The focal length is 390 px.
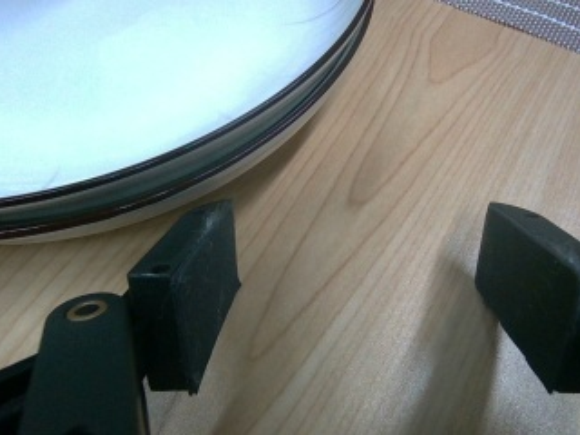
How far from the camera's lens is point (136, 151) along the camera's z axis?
117 millimetres

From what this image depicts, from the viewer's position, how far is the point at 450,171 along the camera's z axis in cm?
11.8

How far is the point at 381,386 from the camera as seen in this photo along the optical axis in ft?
0.30

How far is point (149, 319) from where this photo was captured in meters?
0.07

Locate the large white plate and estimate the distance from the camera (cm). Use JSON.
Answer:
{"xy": [120, 100], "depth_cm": 12.6}

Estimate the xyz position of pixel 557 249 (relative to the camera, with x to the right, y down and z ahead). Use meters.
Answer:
(0.048, 0.006, 0.066)

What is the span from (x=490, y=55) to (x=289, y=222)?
10.1cm

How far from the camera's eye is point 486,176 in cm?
11.6

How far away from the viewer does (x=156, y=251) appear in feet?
0.23

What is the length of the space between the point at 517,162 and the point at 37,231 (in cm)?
12.7

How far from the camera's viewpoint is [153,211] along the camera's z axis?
79 mm

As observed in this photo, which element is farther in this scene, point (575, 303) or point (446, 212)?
point (446, 212)

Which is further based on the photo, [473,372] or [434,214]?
[434,214]

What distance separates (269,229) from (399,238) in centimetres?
3.7

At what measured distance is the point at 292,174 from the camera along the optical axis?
0.396 ft

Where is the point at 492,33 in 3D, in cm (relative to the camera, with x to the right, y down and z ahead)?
(7.9, -7.2, 14.7)

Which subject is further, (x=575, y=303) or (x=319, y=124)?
(x=319, y=124)

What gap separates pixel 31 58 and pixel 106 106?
0.03 meters
